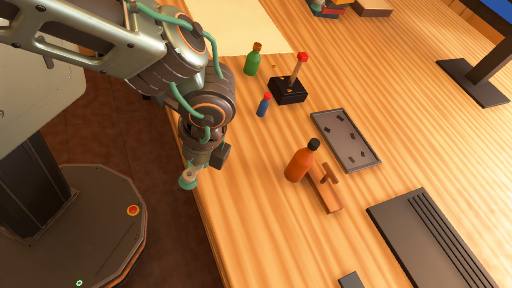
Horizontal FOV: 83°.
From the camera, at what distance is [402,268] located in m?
0.83

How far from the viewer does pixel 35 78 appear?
0.51 m

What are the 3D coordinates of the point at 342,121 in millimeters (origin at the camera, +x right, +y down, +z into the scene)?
(335, -87, 1119)

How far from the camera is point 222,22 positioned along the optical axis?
1.32 meters

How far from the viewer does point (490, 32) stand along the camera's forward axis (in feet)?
11.02

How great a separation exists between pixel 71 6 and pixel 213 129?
201mm

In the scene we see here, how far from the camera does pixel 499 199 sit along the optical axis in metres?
1.11

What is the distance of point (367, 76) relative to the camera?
137.5 centimetres

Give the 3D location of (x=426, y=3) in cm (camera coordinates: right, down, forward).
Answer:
(127.5, -105.0, 216.3)

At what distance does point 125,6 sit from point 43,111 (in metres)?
0.44

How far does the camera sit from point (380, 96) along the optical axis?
1.31 meters

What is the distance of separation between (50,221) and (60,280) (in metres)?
0.23

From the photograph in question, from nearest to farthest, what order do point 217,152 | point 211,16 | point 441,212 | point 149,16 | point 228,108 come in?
1. point 149,16
2. point 228,108
3. point 217,152
4. point 441,212
5. point 211,16

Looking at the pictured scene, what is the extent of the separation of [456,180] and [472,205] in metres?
0.10

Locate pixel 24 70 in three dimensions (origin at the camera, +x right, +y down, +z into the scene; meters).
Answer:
(-0.387, -0.123, 0.484)

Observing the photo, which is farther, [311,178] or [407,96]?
[407,96]

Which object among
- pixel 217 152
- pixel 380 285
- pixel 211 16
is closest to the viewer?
pixel 217 152

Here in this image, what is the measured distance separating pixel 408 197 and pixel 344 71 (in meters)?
0.65

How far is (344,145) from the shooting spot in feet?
3.44

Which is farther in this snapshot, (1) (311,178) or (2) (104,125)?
(2) (104,125)

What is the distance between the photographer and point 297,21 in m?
1.51

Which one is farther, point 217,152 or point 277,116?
point 277,116

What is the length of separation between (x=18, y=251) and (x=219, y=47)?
1062 millimetres
